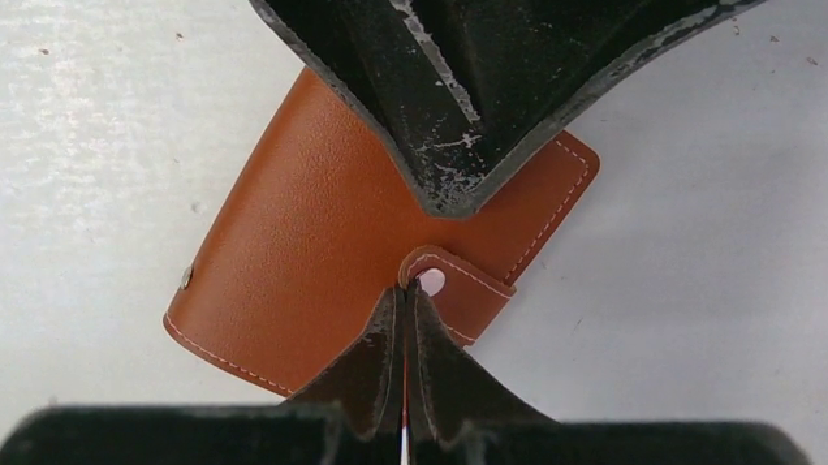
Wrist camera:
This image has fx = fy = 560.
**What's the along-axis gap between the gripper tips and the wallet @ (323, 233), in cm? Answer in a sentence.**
Looking down the gripper's axis, the fingertips are behind the wallet @ (323, 233) by 1.2 cm.

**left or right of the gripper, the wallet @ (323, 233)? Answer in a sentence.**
Measured against the claw, the wallet @ (323, 233) lies left.

